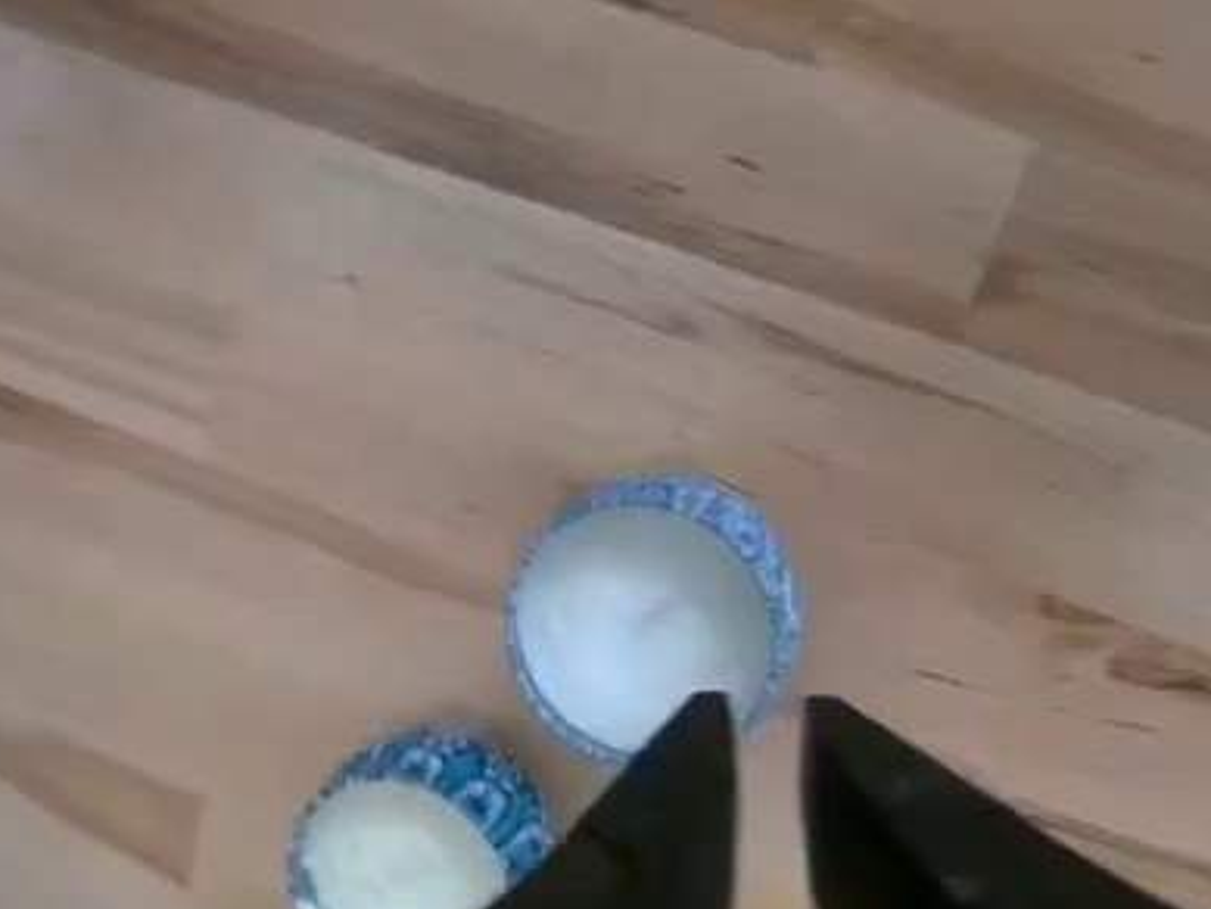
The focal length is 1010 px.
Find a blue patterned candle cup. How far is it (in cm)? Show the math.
Position in the image: (655, 608)
Endpoints: (510, 647), (791, 577)
Apparent size = √((791 − 510)² + (647 − 577)²) = 290 px
Actual size ≈ 6.3 cm
Depth = focal length × actual size / apparent size = 1010 × 6.3 / 290 = 21.9 cm
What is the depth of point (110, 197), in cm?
24.9
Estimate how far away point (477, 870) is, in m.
0.233
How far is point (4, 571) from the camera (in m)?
0.280
